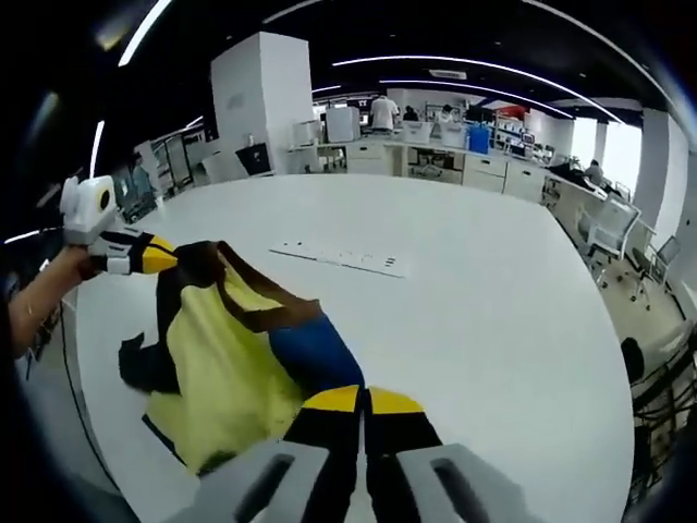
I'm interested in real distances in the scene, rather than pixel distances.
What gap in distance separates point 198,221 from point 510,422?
99.3cm

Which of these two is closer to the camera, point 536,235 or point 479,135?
point 536,235

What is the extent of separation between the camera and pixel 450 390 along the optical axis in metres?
0.220

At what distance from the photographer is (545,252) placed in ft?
1.358

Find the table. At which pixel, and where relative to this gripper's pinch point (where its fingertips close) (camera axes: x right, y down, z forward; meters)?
(490, 327), offset (0.172, 0.011, 0.153)

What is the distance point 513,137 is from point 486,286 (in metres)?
5.494

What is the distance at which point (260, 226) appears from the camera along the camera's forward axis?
0.574 m

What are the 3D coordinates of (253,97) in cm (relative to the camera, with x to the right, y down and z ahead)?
(-123.8, -211.7, 181.3)

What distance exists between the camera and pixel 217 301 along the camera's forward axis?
0.204 meters

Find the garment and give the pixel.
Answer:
(224, 364)

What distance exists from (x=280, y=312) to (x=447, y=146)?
2218mm

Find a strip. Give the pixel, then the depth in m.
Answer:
(343, 257), 0.425 m

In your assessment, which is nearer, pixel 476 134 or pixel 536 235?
pixel 536 235

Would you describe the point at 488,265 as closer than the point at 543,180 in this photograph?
Yes

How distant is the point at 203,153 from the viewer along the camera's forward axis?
399.3 cm

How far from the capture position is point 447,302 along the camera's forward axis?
0.325m

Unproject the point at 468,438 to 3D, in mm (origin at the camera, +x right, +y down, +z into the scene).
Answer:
(111, 161, 173)

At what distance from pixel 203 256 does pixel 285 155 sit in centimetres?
277.8

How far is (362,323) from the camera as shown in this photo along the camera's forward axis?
1.008 ft

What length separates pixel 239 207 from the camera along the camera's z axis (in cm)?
72.8
